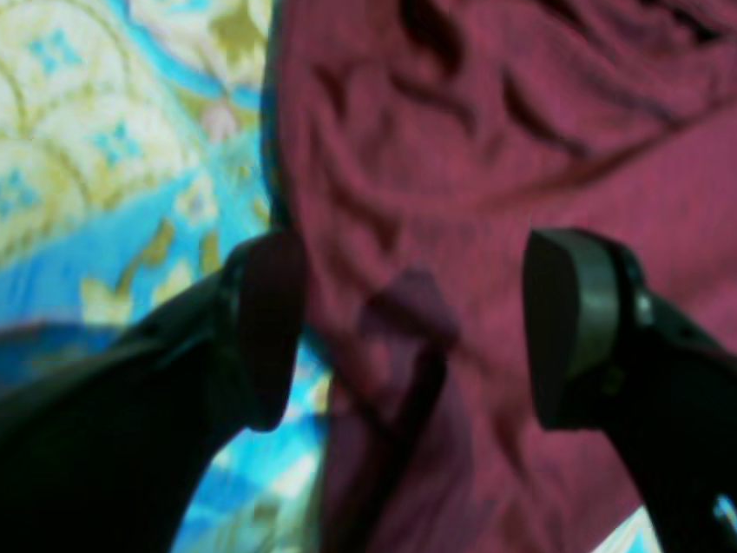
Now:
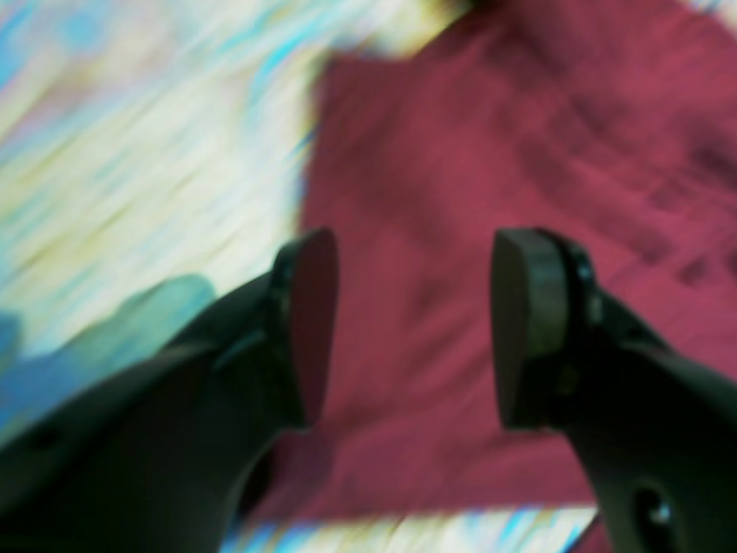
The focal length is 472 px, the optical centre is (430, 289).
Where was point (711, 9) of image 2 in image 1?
out of view
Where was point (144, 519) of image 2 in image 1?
on the gripper
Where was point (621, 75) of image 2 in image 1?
out of view
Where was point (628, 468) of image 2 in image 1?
on the gripper
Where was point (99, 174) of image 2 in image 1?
out of view
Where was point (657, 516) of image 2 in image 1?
on the gripper
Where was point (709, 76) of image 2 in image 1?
out of view
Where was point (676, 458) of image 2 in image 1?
on the gripper
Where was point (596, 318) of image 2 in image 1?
on the gripper
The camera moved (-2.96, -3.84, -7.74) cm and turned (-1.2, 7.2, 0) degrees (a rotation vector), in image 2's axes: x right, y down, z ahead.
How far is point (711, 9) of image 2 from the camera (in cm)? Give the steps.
In image 1: out of view, so can't triangulate
Estimated depth ≈ 35.7 cm
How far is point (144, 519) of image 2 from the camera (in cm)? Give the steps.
In image 1: it moves with the camera, so can't triangulate
Estimated depth ≈ 6.2 cm
